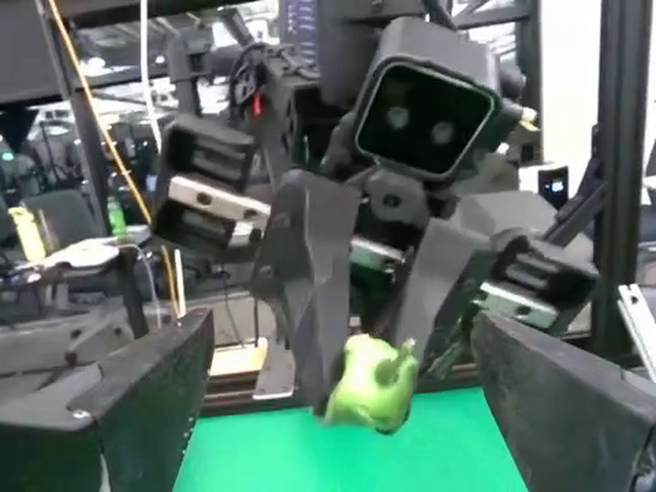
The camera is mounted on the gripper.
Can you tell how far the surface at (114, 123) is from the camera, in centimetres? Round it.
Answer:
approx. 294 cm
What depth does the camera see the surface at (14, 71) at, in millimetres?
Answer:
approx. 2578 mm
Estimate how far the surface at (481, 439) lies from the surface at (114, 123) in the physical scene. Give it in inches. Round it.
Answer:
approx. 124 in
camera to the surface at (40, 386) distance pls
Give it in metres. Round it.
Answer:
approx. 2.26 m
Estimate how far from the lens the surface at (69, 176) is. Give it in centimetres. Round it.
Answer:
approx. 299 cm
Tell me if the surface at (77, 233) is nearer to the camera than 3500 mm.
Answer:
yep
